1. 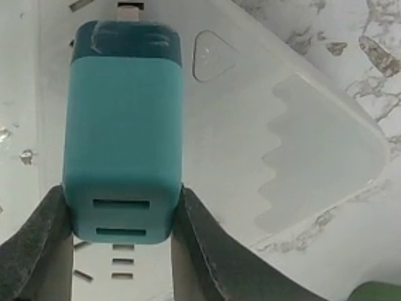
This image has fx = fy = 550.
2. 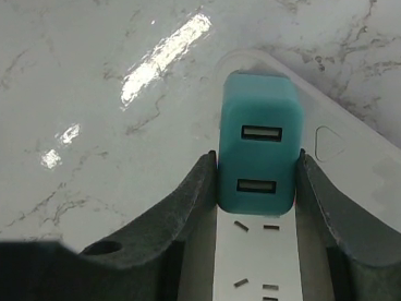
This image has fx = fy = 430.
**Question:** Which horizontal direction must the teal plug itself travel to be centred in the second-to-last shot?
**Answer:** Right.

